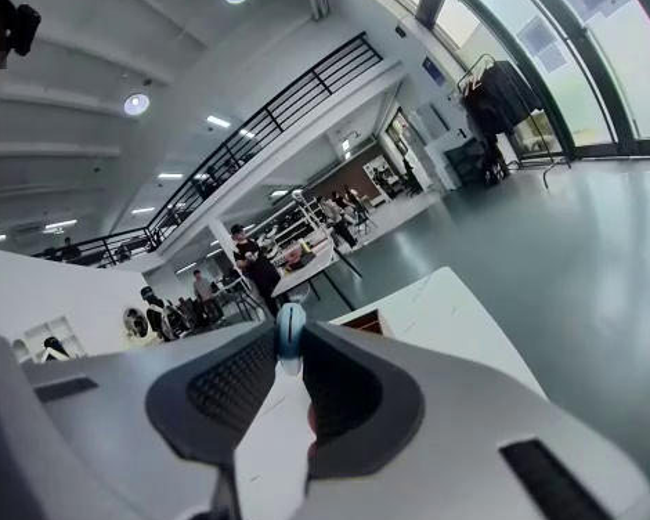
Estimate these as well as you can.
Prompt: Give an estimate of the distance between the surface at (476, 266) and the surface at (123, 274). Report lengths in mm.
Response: 5397 mm

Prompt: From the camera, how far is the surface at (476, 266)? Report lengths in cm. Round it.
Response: 176 cm

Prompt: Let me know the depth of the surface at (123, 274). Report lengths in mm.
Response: 3011 mm

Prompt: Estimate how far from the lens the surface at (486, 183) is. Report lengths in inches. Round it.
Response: 110 in

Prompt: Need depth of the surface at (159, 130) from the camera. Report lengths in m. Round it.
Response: 3.89 m

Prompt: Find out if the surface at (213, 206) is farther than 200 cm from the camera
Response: Yes

